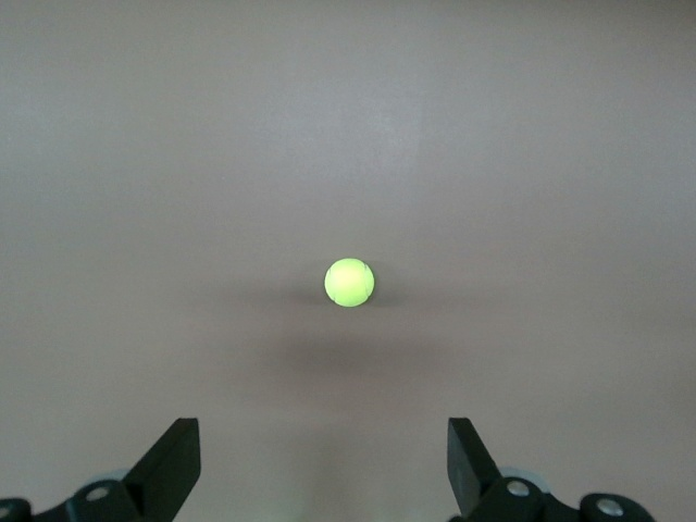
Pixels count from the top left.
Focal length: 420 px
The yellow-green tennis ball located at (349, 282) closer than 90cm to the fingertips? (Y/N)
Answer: Y
